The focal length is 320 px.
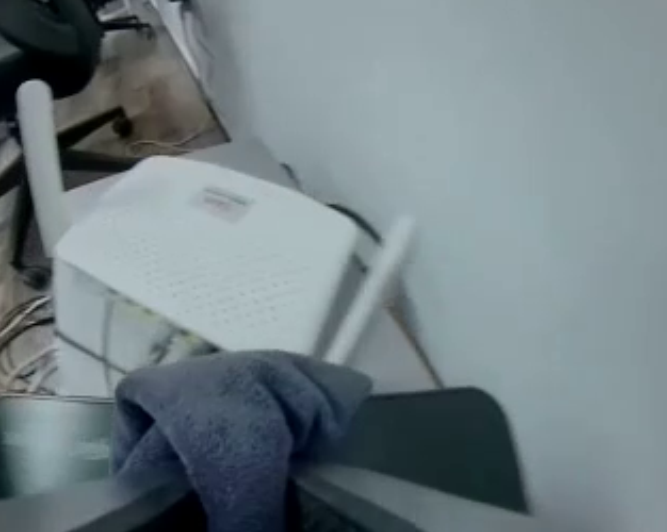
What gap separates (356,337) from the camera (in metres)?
0.199

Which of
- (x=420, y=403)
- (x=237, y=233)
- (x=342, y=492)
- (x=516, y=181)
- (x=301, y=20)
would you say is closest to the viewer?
(x=342, y=492)

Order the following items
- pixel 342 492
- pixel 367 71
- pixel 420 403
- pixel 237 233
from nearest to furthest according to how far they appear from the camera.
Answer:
1. pixel 342 492
2. pixel 420 403
3. pixel 237 233
4. pixel 367 71

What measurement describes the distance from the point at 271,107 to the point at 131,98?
3.617 feet

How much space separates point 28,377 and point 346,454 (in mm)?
739

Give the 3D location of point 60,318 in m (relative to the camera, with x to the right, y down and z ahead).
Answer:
(-0.185, 0.033, 0.168)

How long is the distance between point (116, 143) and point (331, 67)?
3.305 ft

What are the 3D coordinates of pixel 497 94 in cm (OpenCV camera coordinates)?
(8.1, -8.2, 14.7)

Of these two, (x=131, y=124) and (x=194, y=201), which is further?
(x=131, y=124)

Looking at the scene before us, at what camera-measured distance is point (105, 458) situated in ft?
0.307

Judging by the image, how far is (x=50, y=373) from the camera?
47.2 centimetres

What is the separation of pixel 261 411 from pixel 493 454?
10.8 centimetres

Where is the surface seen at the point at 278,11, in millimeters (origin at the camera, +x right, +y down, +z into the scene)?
(-45, -277, 303)

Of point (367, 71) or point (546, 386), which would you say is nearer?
point (546, 386)

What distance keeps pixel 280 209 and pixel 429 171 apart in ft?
0.328

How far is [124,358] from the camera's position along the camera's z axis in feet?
0.519

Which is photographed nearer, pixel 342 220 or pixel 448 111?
pixel 448 111

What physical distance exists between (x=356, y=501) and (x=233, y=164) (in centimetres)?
28.5

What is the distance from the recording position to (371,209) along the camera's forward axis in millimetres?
295

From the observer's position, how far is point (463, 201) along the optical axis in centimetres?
19.5

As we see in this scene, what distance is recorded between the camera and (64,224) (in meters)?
0.173

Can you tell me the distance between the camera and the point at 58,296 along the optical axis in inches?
6.99

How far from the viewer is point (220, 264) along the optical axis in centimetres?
17.2
